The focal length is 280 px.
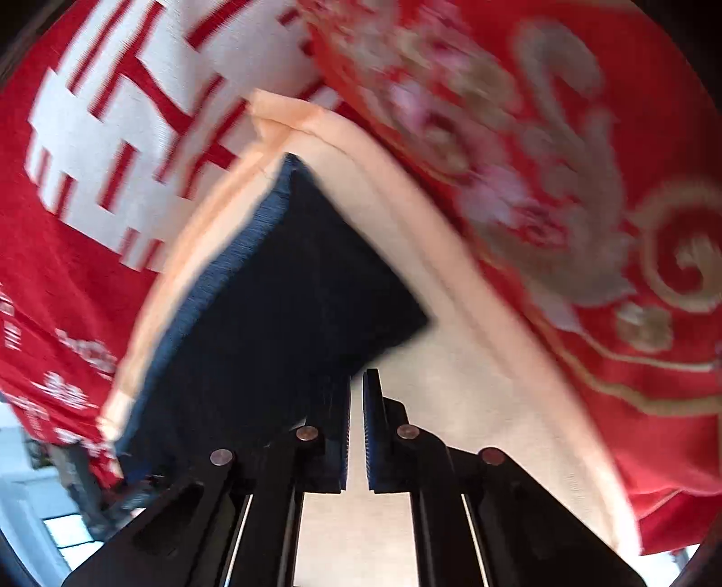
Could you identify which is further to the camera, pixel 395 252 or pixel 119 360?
pixel 119 360

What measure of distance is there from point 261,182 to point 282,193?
48 millimetres

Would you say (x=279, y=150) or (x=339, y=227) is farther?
(x=279, y=150)

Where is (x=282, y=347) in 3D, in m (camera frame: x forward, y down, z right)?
(0.183, 0.027, -0.049)

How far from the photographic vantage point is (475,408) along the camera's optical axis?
119 mm

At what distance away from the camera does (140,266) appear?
244 mm

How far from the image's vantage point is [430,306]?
0.139 m

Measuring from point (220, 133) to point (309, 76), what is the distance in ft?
0.286

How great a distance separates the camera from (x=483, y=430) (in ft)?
0.377

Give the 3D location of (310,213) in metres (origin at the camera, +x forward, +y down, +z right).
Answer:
(0.177, -0.063, -0.030)

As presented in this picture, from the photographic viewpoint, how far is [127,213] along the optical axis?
0.187 metres

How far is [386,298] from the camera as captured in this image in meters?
0.147

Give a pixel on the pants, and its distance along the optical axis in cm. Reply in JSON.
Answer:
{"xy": [280, 288], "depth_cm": 18.2}

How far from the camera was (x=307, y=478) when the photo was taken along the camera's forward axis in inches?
2.54

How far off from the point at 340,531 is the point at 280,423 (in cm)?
9.0

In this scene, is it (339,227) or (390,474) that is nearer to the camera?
(390,474)

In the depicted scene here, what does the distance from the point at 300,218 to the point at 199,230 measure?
14.6 centimetres

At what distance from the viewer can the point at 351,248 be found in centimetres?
15.9

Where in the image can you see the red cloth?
(563, 189)
